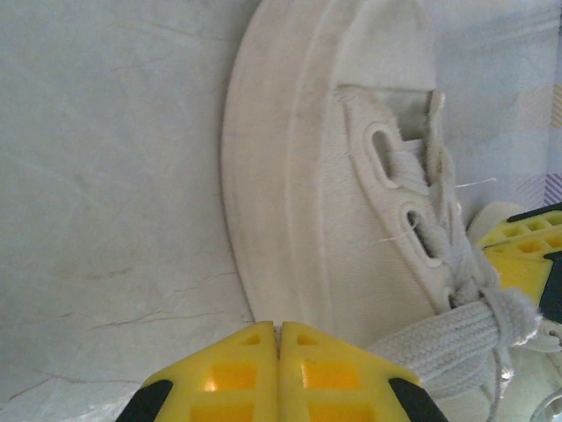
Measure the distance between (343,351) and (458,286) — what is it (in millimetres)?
67

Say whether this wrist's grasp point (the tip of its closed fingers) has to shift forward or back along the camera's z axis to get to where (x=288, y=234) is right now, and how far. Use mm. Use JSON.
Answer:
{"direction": "forward", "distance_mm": 22}

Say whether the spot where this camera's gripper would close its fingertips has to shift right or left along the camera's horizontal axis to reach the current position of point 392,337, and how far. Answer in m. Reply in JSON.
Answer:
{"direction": "right", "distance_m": 0.036}

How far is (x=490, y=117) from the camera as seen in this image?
1.187 ft

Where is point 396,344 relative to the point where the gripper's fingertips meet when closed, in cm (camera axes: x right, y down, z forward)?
(3.7, 0.6, 1.4)

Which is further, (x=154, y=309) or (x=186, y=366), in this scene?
(x=154, y=309)

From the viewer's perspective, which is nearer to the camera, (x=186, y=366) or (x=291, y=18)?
(x=186, y=366)

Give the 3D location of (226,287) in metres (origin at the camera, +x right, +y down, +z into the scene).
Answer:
(-0.020, 0.030, 0.139)

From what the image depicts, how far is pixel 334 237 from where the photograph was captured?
112 millimetres

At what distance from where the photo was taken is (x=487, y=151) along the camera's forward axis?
36.4cm

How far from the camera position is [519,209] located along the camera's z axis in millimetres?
332

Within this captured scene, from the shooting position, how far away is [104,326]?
10.7 centimetres

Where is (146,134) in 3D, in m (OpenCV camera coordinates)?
(-0.042, -0.025, 0.112)

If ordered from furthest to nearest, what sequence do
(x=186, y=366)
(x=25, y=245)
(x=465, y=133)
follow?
1. (x=465, y=133)
2. (x=25, y=245)
3. (x=186, y=366)

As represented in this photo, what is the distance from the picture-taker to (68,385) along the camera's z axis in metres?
0.101

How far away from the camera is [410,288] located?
113 millimetres

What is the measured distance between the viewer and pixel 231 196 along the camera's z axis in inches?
5.11

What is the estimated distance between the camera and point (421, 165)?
127 mm

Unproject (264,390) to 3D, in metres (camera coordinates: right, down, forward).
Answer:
(-0.002, 0.031, 0.060)

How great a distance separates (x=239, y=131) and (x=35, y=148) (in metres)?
0.062

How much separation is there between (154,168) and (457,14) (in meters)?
0.299

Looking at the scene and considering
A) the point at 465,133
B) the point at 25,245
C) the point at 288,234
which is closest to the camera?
the point at 25,245

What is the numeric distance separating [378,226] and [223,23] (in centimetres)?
9.5

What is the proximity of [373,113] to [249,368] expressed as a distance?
0.089 meters

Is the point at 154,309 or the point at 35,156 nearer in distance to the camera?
the point at 35,156

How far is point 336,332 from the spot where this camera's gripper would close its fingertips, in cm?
3.3

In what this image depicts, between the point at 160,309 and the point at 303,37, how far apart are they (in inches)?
4.06
